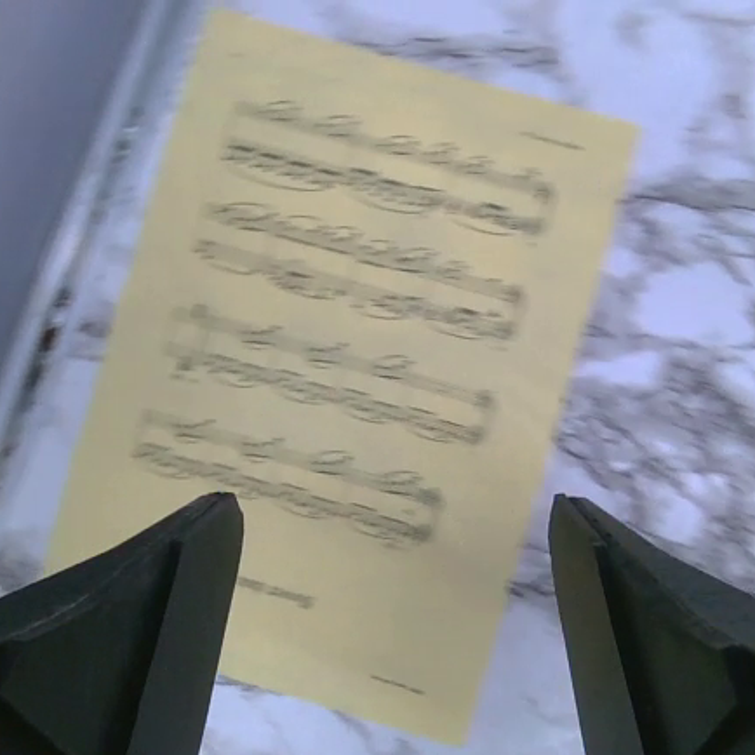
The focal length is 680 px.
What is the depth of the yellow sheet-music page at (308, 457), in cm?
31.4
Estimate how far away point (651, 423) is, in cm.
31.1
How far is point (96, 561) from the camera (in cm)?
10.2
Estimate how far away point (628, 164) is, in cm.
31.3
